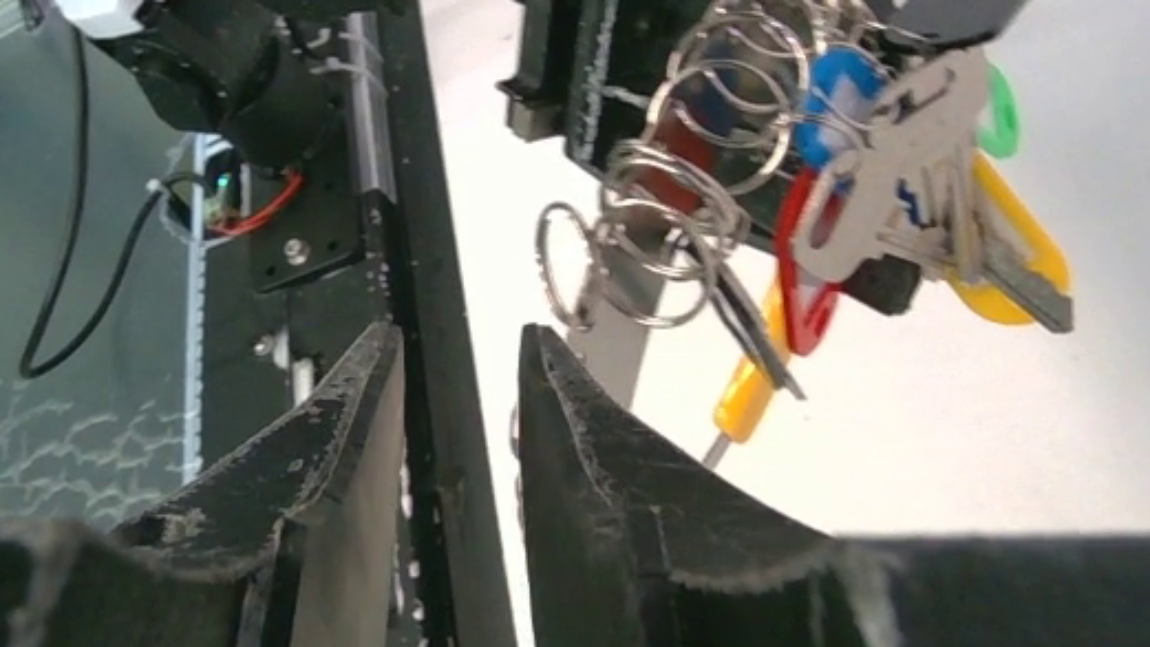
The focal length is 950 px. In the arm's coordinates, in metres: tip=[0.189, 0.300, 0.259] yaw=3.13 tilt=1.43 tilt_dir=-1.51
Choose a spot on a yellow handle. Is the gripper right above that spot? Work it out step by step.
Yellow handle: at (1016, 224)
Where the gripper would land: (785, 589)
Offset right in the image ≈ 0.089 m
Offset up in the image ≈ 0.039 m
Image right, in the arm's axes = (cos(yaw), sin(yaw)) = (cos(3.13), sin(3.13)) = (-1.000, 0.012)
Image up, in the arm's axes = (-sin(yaw), cos(yaw)) = (-0.012, -1.000)
Move = offset right * image right + offset up * image up = 0.089 * (-1.000, 0.012) + 0.039 * (-0.012, -1.000) = (-0.089, -0.038) m
Goal = tip + move = (0.189, 0.300) + (-0.089, -0.038) = (0.100, 0.262) m
Distance to move = sqrt((-0.089)^2 + (-0.038)^2) = 0.097 m
Lined up (within 0.02 m)? 0.097 >= 0.02, so no
